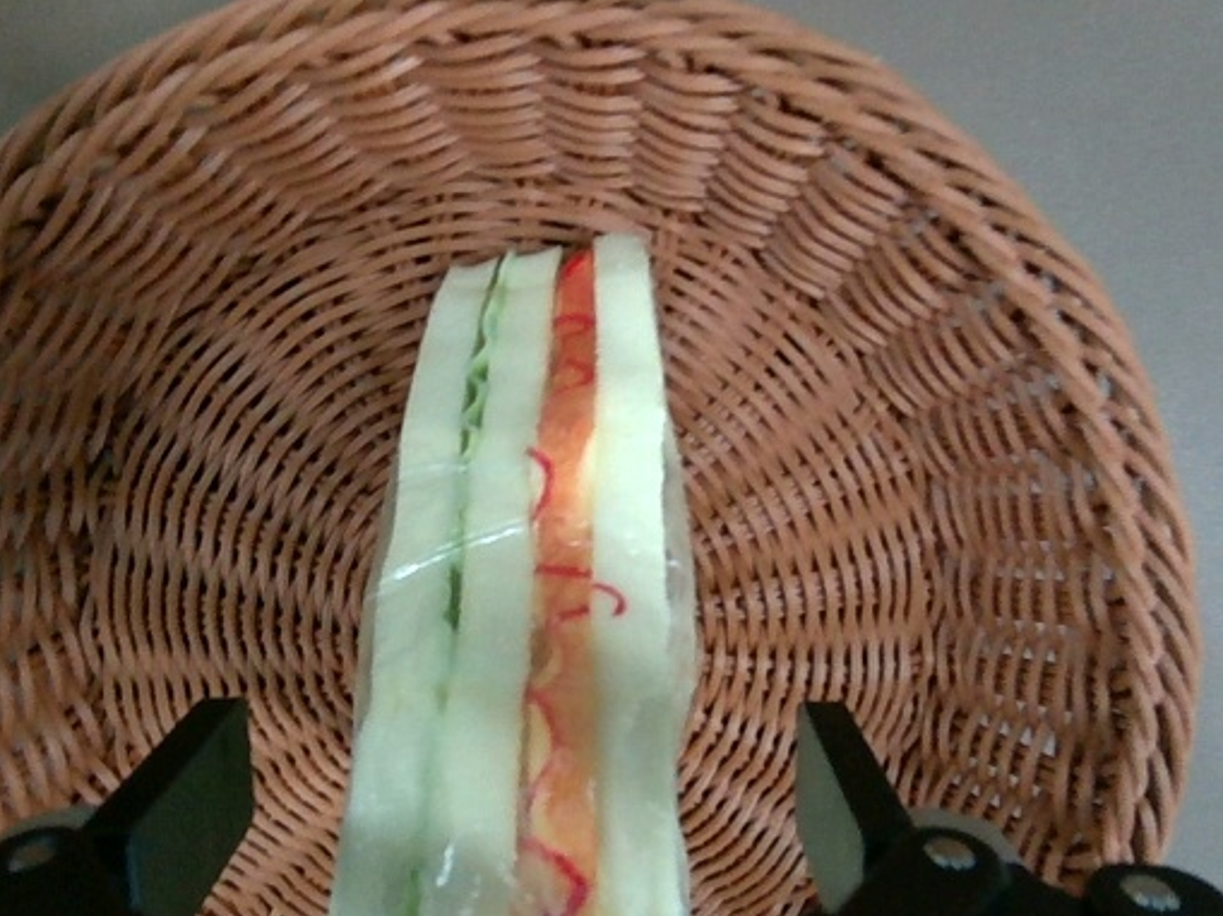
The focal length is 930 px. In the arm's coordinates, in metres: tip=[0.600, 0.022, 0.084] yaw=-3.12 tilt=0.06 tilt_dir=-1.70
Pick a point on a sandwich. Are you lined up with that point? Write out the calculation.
Sandwich: pixel (534, 619)
Where the gripper would land: (531, 714)
Error right in the picture ≈ 0.002 m
Error up in the picture ≈ 0.021 m
Picture right, in the arm's axes = (cos(yaw), sin(yaw)) = (cos(-3.12), sin(-3.12)) = (-1.000, -0.022)
Picture up, in the arm's axes = (-sin(yaw), cos(yaw)) = (0.022, -1.000)
Move = error right × picture right + error up × picture up = 0.002 × (-1.000, -0.022) + 0.021 × (0.022, -1.000) = (-0.002, -0.021) m
Goal = tip + move = (0.600, 0.022) + (-0.002, -0.021) = (0.598, 0.001) m
Length of the move = √((-0.002)² + (-0.021)²) = 0.021 m
Lined up (within 0.02 m)? 0.021 ≥ 0.02, so no
